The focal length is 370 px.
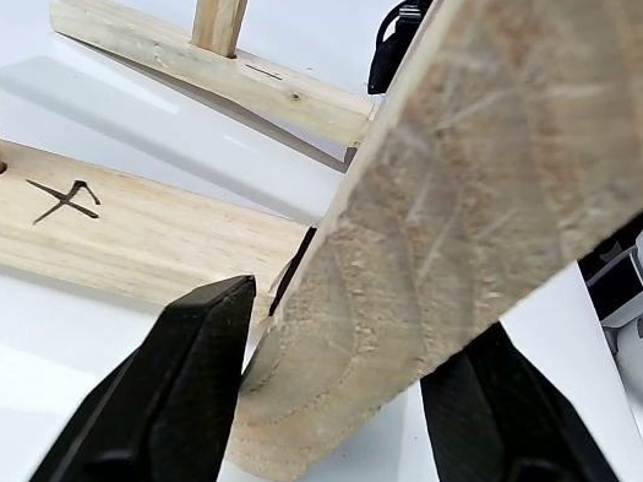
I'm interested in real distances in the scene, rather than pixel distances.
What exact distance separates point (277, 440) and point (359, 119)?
199 millimetres

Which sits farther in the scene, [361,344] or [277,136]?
[277,136]

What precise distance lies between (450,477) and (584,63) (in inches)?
2.63

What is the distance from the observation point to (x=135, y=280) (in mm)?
115

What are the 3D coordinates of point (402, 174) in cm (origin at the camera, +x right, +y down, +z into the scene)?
(1.2, -1.0, 5.4)

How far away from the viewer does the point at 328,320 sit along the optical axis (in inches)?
2.67

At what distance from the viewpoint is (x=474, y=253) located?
5.6 centimetres

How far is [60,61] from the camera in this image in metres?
0.224

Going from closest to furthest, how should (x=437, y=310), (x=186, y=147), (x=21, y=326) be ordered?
(x=437, y=310) → (x=21, y=326) → (x=186, y=147)

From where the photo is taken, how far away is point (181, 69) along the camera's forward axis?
0.245 m

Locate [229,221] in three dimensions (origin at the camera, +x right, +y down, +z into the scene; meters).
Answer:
(-0.032, -0.007, 0.132)

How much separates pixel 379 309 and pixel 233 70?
22.4 centimetres

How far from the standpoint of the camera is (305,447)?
0.090 metres

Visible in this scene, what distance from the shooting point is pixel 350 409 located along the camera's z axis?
7.8 cm

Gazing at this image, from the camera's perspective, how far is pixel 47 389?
104 millimetres

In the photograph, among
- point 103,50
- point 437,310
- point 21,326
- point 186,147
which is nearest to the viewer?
point 437,310

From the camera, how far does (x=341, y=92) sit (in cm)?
25.7

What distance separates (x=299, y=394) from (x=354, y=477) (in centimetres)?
5.0

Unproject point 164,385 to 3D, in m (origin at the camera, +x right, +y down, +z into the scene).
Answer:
(-0.024, 0.022, 0.057)

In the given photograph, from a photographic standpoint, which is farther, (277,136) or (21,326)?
(277,136)

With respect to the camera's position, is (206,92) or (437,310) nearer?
(437,310)

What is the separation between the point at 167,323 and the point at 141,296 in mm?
54

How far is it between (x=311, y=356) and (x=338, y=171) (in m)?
0.186
